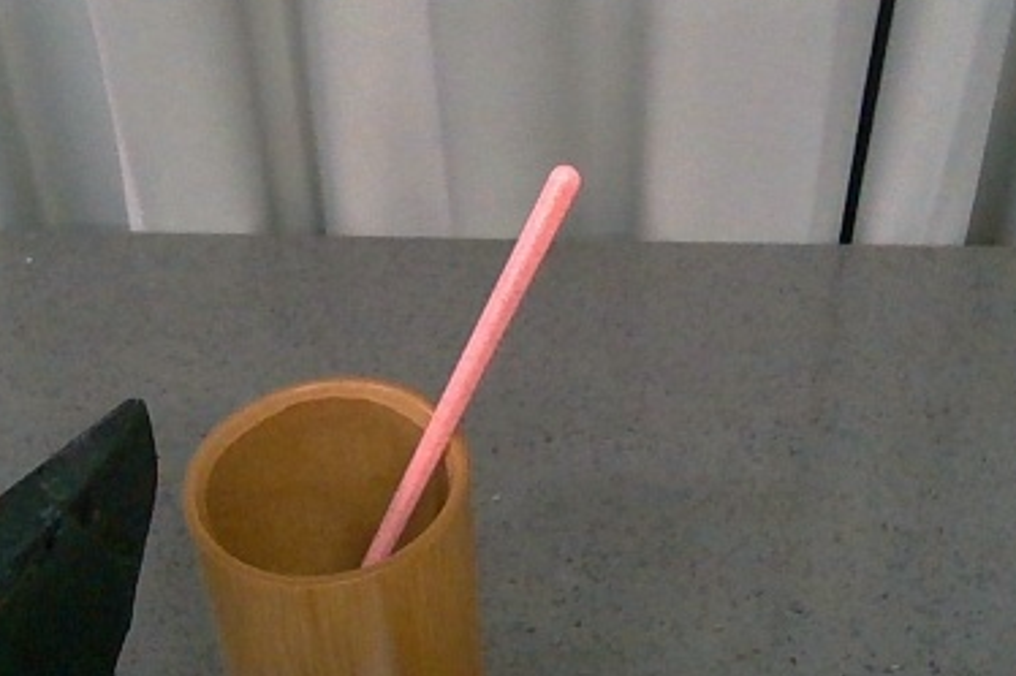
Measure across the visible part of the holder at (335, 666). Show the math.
Actual size ≈ 7.4 cm
Opposite edges: (213, 613), (476, 596)
Size in pixels = √((476 - 213)² + (613 - 596)²) = 264 px
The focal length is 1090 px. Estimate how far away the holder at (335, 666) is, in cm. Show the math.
Distance = focal length × actual size / size in pixels = 1090 × 7.4 / 264 = 30.6 cm
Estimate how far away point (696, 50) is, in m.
0.597
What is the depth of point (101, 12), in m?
0.590
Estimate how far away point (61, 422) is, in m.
0.525
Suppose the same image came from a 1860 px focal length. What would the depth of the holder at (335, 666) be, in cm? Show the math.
Distance = focal length × actual size / size in pixels = 1860 × 7.4 / 264 = 52.1 cm
